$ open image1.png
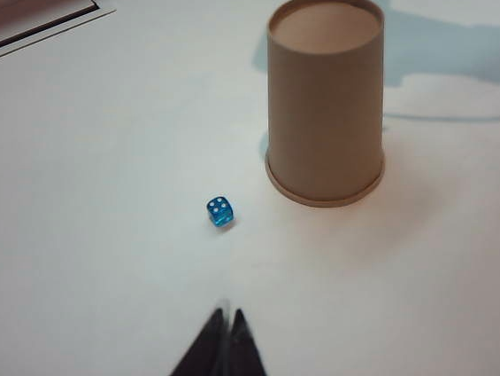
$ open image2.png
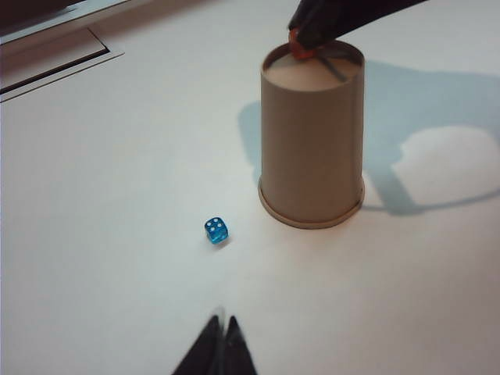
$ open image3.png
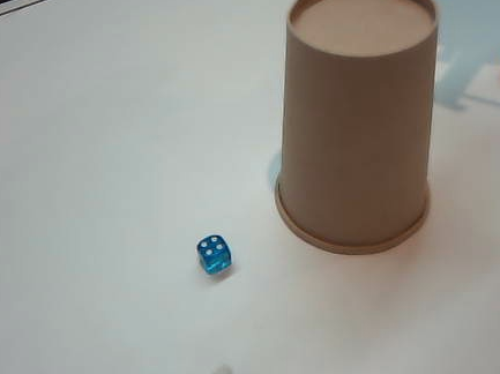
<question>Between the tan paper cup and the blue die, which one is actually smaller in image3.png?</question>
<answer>The blue die</answer>
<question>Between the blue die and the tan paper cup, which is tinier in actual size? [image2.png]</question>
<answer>The blue die</answer>
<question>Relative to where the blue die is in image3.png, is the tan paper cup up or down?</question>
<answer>Up</answer>
